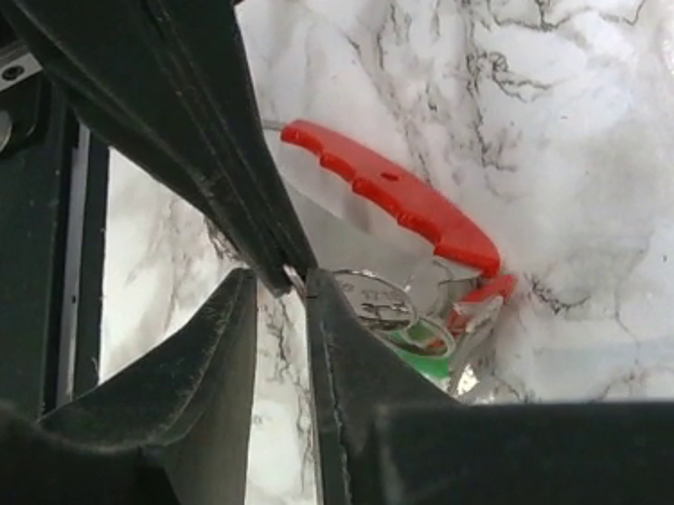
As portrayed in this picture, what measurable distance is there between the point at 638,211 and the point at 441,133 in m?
0.08

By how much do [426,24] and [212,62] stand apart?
0.536ft

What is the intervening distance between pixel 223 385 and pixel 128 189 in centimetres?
27.0

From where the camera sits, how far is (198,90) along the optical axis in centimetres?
14.3

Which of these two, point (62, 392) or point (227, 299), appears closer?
point (227, 299)

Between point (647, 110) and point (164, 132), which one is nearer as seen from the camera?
point (164, 132)

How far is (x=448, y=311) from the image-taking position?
196 mm

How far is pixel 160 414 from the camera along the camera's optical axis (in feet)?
0.25

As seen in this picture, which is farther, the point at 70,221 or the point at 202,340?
the point at 70,221

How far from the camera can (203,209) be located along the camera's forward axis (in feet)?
0.59

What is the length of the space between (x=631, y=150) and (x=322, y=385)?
0.595 feet

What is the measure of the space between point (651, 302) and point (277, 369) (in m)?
0.14

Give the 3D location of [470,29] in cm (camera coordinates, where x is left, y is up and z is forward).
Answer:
(-5.2, 8.7, 27.1)

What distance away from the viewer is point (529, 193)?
9.64 inches

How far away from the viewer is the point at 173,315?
1.019 feet

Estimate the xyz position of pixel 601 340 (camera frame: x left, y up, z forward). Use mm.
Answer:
(-81, -27, 223)

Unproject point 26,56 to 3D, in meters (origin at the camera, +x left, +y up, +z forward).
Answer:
(0.081, 0.051, 0.176)

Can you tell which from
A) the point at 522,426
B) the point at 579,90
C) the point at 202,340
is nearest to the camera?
the point at 522,426

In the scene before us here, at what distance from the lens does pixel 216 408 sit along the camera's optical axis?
0.09 m

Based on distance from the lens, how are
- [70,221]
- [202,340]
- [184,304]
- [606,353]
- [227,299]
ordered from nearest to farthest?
[202,340] → [227,299] → [606,353] → [184,304] → [70,221]

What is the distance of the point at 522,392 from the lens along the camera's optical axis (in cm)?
23.1

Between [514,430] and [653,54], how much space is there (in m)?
0.23

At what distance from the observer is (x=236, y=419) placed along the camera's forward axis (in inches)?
4.29
